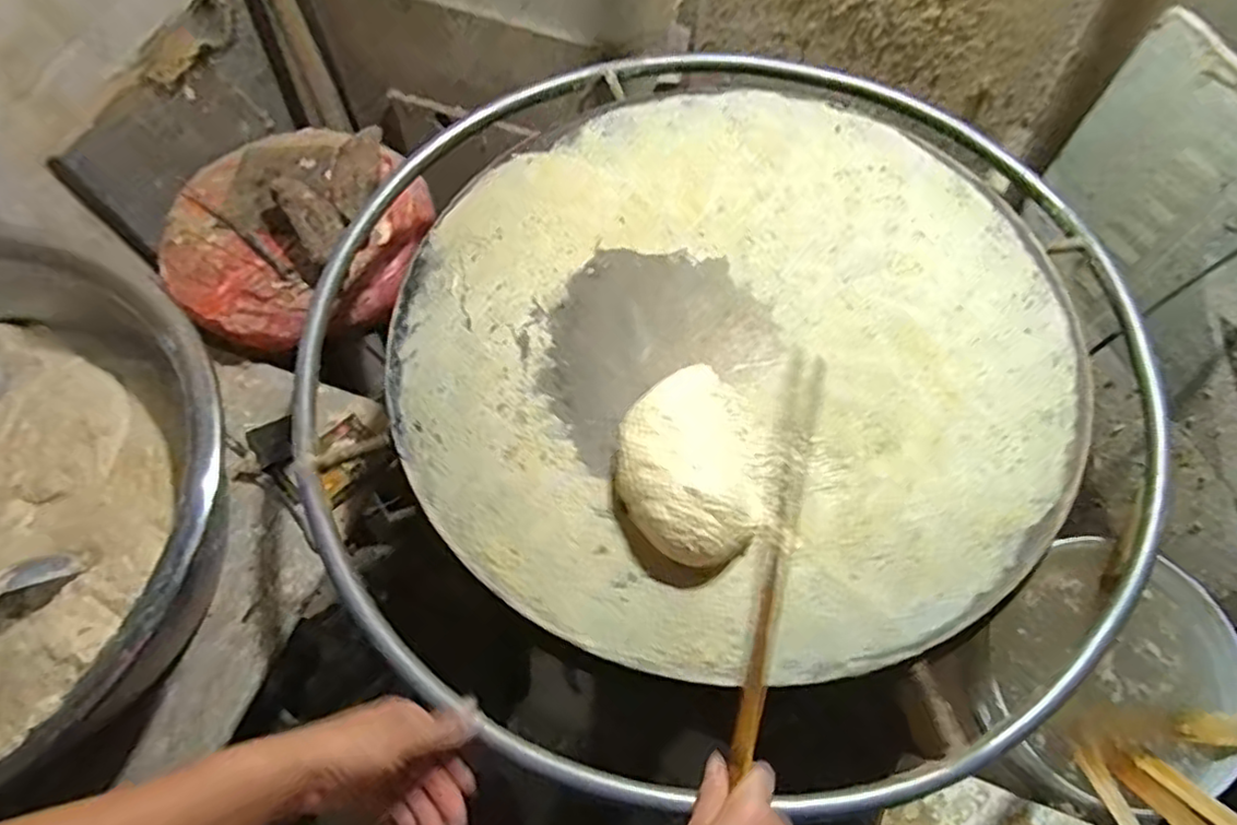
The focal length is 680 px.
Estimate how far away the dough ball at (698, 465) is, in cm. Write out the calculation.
Endpoints: (692, 364), (690, 569)
Actual span ≈ 16.7 cm
Apparent span = √((692 - 690)² + (569 - 364)²) = 205 px
Depth = focal length × actual span / apparent span = 680 × 16.7 / 205 = 55.4 cm
